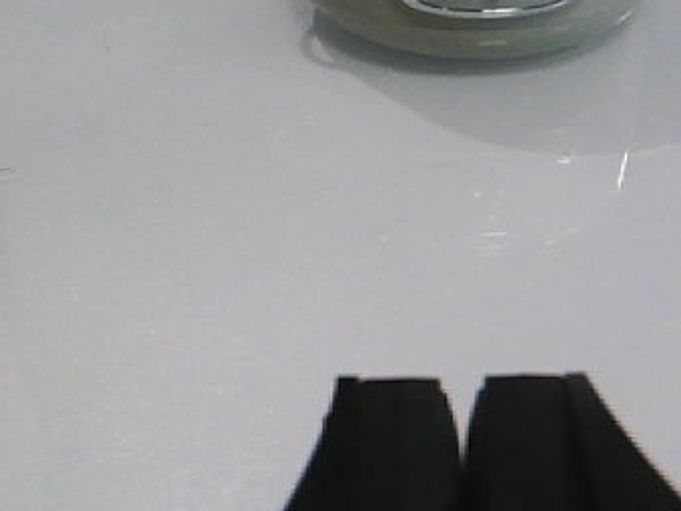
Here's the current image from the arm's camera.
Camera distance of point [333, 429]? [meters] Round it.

about 0.11 meters

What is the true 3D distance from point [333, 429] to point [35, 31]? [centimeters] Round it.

about 63 centimeters

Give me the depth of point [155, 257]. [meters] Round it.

about 0.49 meters

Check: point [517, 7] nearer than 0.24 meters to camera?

no

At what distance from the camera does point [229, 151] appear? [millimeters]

about 554 millimeters

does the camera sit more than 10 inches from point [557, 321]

yes

